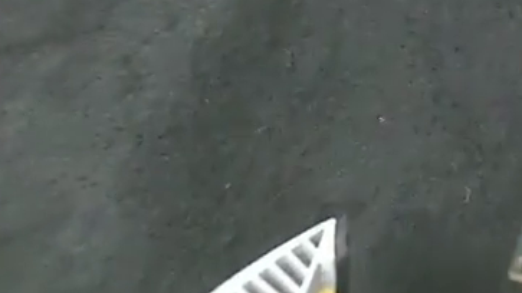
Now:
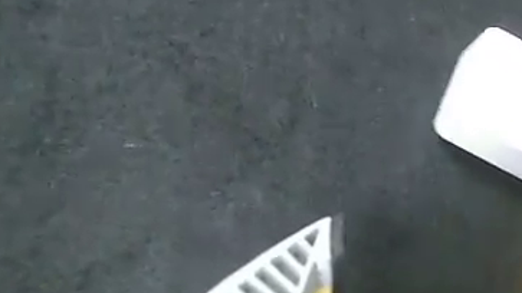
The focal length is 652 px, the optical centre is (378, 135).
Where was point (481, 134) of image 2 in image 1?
out of view
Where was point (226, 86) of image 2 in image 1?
[465, 97]
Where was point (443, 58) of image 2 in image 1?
out of view
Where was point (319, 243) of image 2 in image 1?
on the gripper
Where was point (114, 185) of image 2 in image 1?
[362, 149]
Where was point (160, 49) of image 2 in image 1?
[423, 51]
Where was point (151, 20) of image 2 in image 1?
[423, 25]
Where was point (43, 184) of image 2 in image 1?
[313, 130]
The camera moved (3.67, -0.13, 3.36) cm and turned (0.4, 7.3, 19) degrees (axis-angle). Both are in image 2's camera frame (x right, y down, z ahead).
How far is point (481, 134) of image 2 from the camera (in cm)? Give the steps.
Match in image 1: out of view, so can't triangulate
Depth by eye ≈ 17.2 cm
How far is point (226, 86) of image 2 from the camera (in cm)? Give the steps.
Match in image 1: (465, 97)
Lens distortion: small
Without the rotation = (465, 97) rotated by (-0.4, -7.3, -19) degrees = (367, 89)
Disparity in x = 367 - 226 = 141 px
Pixels from centre = 367 - 378 = -11 px
Depth = (focal length · move right - pixels from centre · move ahead) / disparity = (652 · 3.67 - (-11) · 3.36) / 141 = (2392.84 - (-36.96)) / 141 = 2429.8 / 141 = 17.2 cm
